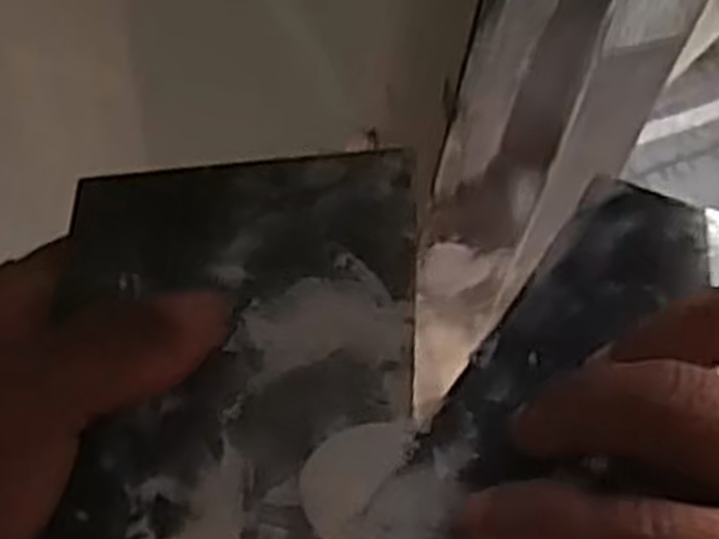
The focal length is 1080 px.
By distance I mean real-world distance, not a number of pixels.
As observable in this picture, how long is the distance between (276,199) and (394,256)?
3.8 centimetres

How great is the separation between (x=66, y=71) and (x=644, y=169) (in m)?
1.504

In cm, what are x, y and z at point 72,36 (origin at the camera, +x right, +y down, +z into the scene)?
(-24.1, -19.5, 88.9)

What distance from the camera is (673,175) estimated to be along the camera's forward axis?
7.171 feet

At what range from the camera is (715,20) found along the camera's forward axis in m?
1.208

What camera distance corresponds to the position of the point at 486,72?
337mm

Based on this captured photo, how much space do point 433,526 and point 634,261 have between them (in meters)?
0.101

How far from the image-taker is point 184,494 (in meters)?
0.271

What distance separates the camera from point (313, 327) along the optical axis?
0.962 ft

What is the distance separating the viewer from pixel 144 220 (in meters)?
0.310

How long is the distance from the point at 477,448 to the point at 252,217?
9.0 centimetres

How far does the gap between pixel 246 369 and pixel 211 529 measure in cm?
4.3

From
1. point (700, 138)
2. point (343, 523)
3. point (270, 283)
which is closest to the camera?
point (343, 523)

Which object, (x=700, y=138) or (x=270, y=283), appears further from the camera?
(x=700, y=138)

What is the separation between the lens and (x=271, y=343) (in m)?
0.290

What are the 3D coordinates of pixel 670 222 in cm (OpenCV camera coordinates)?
(8.9, -1.4, 31.5)

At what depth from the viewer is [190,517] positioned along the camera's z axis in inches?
10.60

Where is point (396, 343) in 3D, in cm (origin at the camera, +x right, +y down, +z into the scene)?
(1.0, 2.0, 29.3)

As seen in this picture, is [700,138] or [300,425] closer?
[300,425]

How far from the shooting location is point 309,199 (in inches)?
12.24

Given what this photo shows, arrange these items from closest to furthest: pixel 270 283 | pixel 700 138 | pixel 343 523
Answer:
pixel 343 523
pixel 270 283
pixel 700 138

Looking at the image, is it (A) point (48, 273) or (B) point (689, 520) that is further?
(A) point (48, 273)
